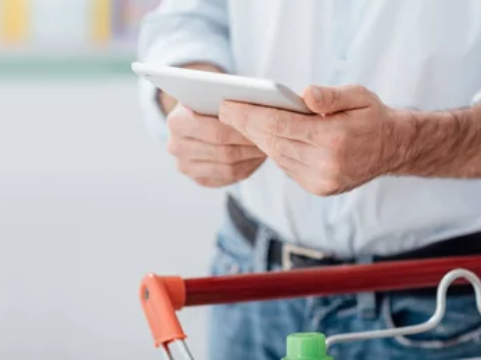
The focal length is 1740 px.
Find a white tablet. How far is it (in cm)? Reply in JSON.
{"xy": [218, 89], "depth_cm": 153.8}
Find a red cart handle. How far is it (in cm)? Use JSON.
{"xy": [386, 279], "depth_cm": 169.4}
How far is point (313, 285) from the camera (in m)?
1.67
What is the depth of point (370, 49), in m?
1.92
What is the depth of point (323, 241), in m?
1.96
